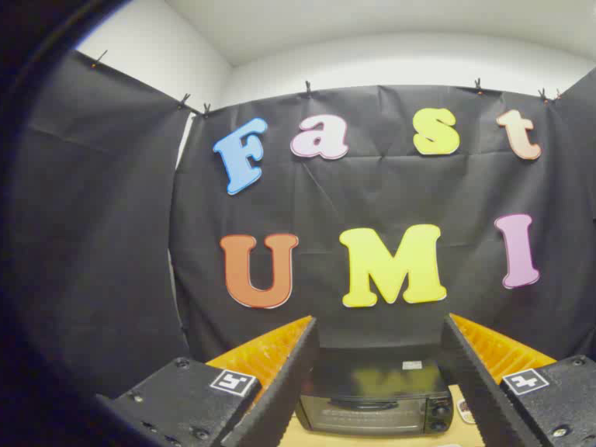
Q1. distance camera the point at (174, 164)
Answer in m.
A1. approx. 1.105 m

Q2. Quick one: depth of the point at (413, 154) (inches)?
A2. approx. 33.3 in

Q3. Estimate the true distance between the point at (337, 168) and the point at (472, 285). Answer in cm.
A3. approx. 68.5 cm

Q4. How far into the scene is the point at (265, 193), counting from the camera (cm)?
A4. approx. 97.3 cm

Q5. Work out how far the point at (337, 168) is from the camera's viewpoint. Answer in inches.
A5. approx. 36.1 in

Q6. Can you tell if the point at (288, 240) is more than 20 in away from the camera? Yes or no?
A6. yes

